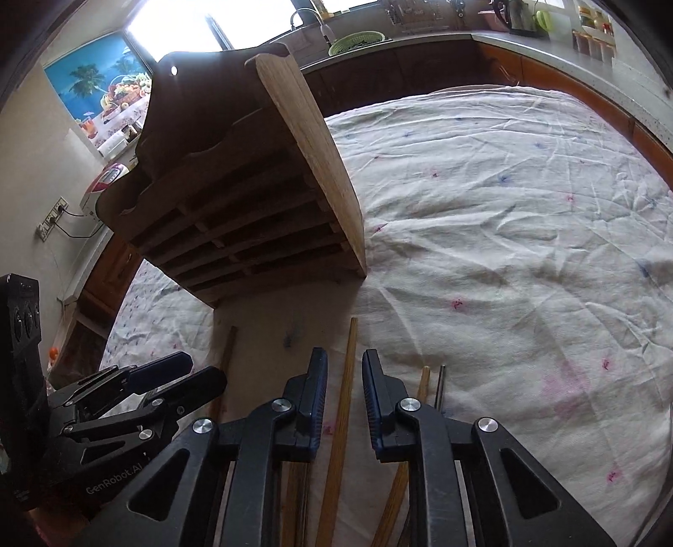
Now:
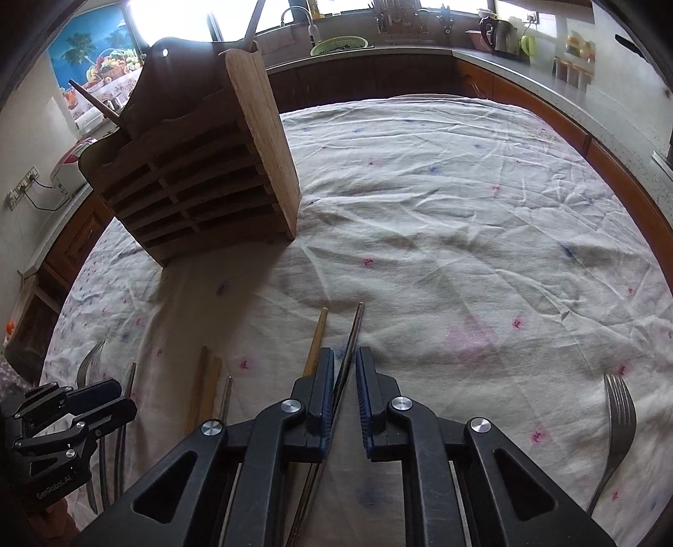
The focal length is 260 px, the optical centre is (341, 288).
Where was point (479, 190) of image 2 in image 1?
[555, 203]
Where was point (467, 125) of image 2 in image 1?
[519, 119]
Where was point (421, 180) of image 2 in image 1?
[495, 194]
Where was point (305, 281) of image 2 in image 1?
[389, 331]
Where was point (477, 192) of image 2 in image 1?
[554, 206]
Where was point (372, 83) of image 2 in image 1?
[397, 77]
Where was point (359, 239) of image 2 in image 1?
[444, 275]
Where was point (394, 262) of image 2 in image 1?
[486, 304]
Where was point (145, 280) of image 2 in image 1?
[195, 323]
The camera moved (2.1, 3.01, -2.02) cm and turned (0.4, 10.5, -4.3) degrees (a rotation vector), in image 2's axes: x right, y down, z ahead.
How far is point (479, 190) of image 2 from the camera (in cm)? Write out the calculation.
Match in image 1: (555, 203)
Lens distortion: too large to triangulate
Depth by eye: about 18.1 cm
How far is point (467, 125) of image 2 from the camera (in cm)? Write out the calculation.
Match in image 1: (519, 119)
Lens distortion: too large to triangulate
Depth by eye: about 25.6 cm
